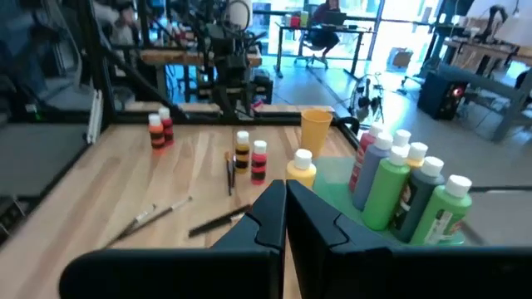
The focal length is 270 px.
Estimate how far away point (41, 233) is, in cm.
44.6
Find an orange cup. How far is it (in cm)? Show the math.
Location: (317, 119)
Edges: (302, 132), (326, 134)
Span in pixels = sqrt((326 - 302)^2 + (134 - 132)^2) = 24 px
Physical span ≈ 6.2 cm
Depth = focal length * physical span / span in pixels = 270 * 6.2 / 24 = 69.8 cm
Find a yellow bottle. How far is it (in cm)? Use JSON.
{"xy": [418, 149], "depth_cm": 45.7}
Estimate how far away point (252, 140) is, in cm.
77.8
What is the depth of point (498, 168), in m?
2.27
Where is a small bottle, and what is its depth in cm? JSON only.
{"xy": [450, 202], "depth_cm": 38.0}
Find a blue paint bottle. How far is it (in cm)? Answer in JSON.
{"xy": [377, 150], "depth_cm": 48.9}
